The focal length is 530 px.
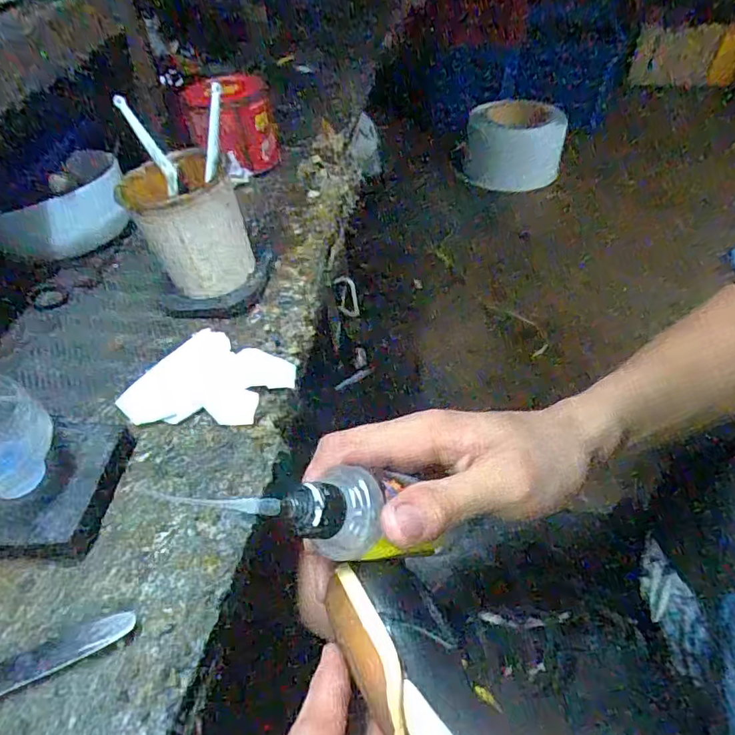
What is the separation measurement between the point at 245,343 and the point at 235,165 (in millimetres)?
303

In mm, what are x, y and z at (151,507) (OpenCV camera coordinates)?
(-149, 96, 363)

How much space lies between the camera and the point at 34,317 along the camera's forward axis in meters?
0.490

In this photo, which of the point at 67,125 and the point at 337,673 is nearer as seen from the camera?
the point at 337,673

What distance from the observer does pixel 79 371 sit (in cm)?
44.3

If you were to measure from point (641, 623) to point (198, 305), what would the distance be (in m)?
0.423

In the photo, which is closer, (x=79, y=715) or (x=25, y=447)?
(x=79, y=715)

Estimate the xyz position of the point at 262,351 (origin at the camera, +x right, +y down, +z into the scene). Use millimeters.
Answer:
(-87, -14, 439)

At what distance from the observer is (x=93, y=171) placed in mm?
538

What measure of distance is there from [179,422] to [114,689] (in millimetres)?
177

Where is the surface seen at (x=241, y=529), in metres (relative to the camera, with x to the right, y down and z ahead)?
(-0.084, 0.107, 0.350)

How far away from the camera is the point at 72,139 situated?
0.559 m

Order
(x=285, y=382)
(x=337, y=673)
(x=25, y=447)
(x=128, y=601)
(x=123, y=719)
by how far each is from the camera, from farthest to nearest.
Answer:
(x=285, y=382)
(x=25, y=447)
(x=128, y=601)
(x=123, y=719)
(x=337, y=673)

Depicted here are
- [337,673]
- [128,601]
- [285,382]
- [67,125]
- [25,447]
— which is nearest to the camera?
[337,673]

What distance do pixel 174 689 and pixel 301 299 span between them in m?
0.320

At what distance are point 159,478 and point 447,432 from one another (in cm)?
23.1

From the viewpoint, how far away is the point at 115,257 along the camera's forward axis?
0.566 meters

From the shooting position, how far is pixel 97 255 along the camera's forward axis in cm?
55.4

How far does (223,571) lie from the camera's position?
13.08 inches

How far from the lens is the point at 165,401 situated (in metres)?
0.412

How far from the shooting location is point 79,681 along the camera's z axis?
29.0 cm

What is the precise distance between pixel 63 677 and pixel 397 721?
211mm

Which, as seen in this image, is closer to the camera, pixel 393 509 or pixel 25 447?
pixel 393 509
